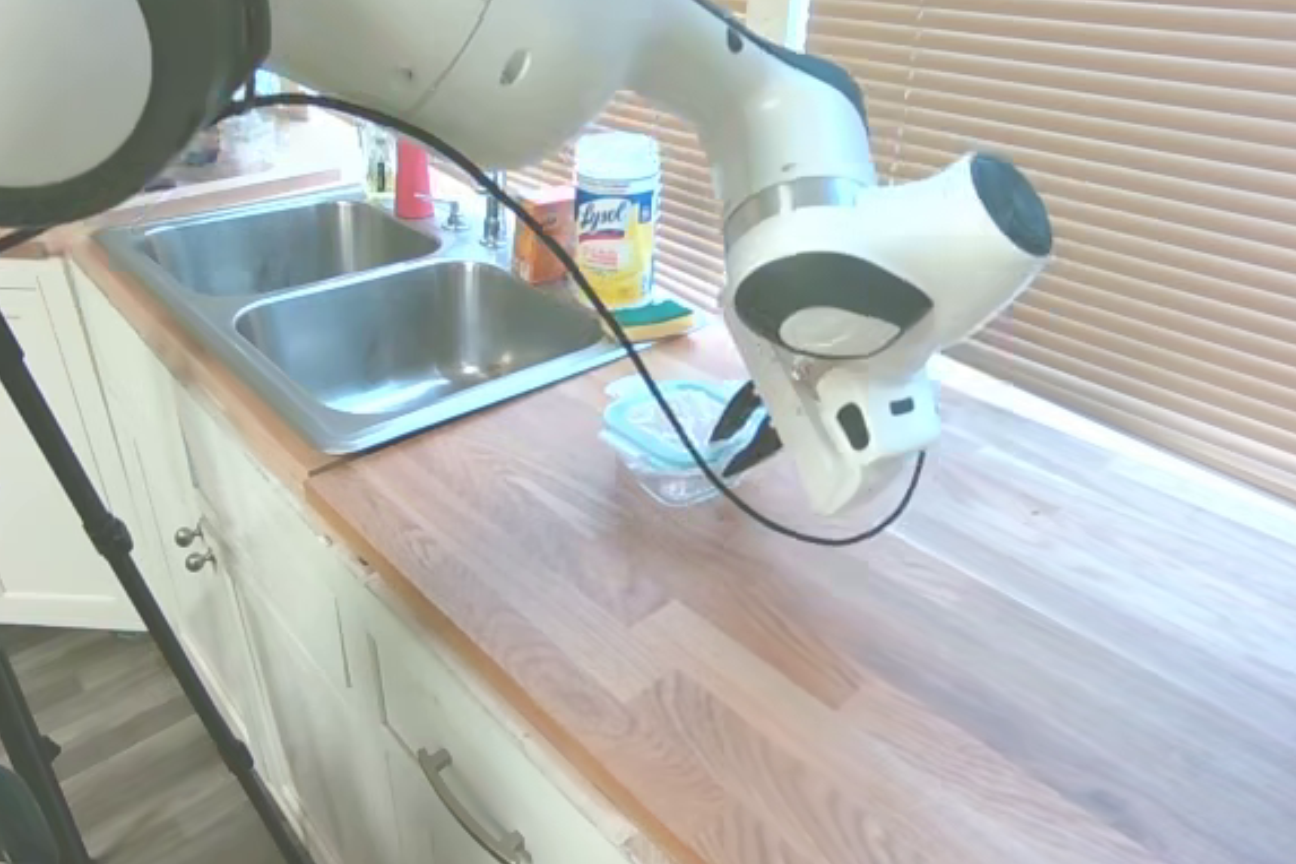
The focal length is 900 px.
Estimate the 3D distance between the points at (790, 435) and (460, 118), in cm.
40.4
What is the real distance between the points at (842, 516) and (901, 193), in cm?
24.0
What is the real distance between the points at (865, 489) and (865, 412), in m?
0.056
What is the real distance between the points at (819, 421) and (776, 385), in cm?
4.8
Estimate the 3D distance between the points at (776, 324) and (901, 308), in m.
0.066
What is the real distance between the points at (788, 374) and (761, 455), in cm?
8.5
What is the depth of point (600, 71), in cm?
34.7
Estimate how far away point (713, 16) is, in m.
0.469
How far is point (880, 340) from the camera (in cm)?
50.0
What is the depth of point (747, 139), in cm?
51.6
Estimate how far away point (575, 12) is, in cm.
33.0
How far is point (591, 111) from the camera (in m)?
0.357
